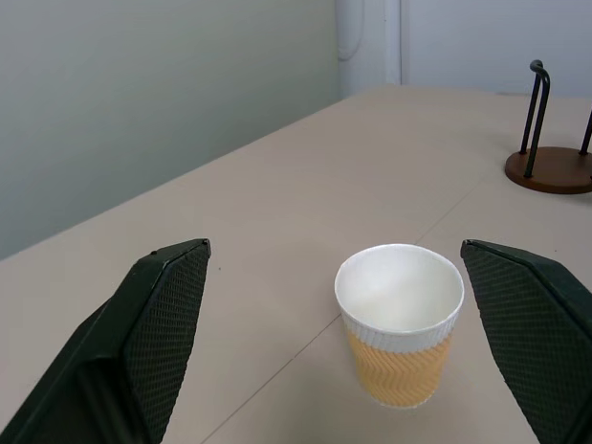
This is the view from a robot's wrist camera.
Next: pixel (170, 286) or pixel (230, 193), which is closer to the camera?
a) pixel (170, 286)
b) pixel (230, 193)
Answer: a)
Which is the closer of the two, pixel (554, 267) or pixel (510, 178)?
a) pixel (554, 267)
b) pixel (510, 178)
Answer: a)
camera to pixel (401, 77) distance pls
a) 88.6 centimeters
b) 126.6 centimeters
Answer: a)
